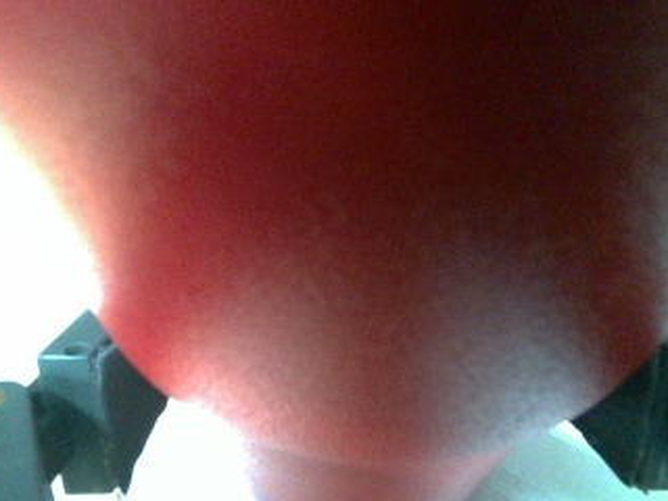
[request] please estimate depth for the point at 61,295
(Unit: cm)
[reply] The point at 61,295 sits about 16.8 cm away.
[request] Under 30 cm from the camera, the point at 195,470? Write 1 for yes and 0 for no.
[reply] 1
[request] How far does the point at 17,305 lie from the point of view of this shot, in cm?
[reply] About 16.3 cm from the camera.
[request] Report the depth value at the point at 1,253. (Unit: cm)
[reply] Looks like 18.0 cm.
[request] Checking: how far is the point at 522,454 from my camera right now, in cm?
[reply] Close to 13.6 cm.
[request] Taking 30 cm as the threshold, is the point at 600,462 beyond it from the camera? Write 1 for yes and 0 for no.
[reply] 0
